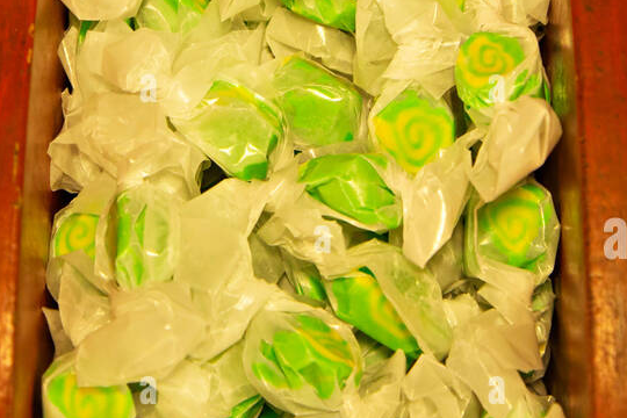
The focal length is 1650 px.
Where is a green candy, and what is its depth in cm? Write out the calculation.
Pixel: (302, 360)
Edge pixels: (246, 341), (359, 377)
Span in pixels = √((359 - 246)² + (377 - 341)²) = 119 px
Physical span ≈ 2.6 cm
Depth = focal length · physical span / span in pixels = 1650 · 2.6 / 119 = 36.1 cm
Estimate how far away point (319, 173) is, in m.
0.382
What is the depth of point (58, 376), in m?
0.366
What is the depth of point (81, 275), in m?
0.378
